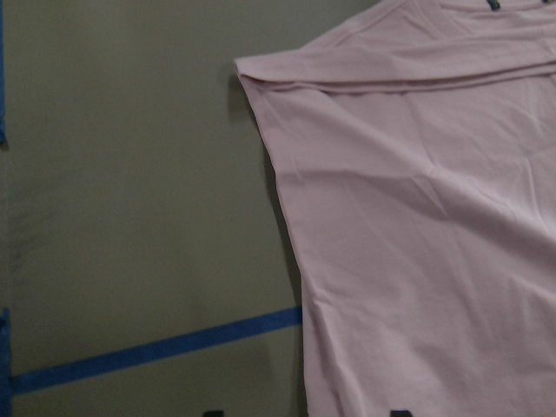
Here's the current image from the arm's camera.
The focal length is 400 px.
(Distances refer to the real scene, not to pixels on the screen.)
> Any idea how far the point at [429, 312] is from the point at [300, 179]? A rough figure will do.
111 mm
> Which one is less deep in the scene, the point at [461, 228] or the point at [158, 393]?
the point at [158, 393]
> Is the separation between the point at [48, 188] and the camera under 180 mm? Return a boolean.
false
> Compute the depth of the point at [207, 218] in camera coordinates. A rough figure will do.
247 mm
